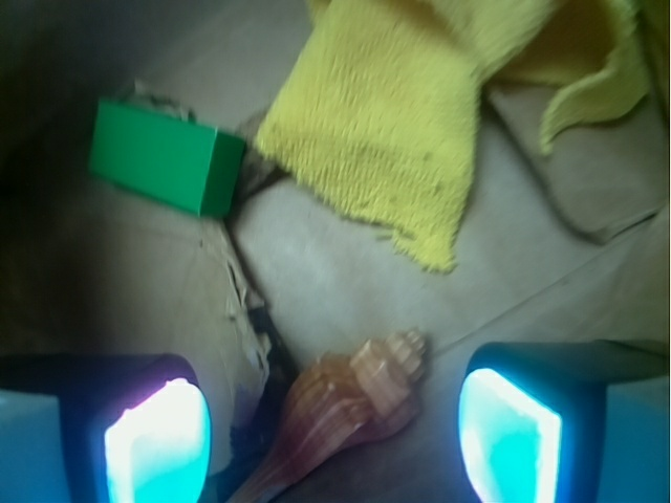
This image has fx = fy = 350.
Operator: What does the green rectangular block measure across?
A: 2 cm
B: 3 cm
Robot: B: 3 cm
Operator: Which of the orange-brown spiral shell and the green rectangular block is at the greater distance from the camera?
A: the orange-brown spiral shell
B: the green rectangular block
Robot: B: the green rectangular block
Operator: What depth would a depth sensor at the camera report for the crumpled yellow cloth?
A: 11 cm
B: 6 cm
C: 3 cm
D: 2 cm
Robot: A: 11 cm
